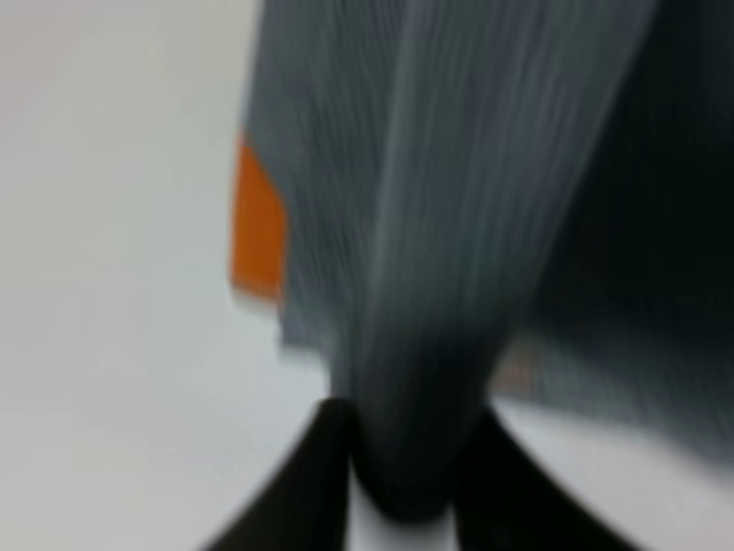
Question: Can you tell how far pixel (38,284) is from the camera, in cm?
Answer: around 22.9 centimeters

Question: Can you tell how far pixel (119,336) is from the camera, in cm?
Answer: around 22.2 centimeters

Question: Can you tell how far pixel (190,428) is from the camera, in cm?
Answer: around 22.3 centimeters

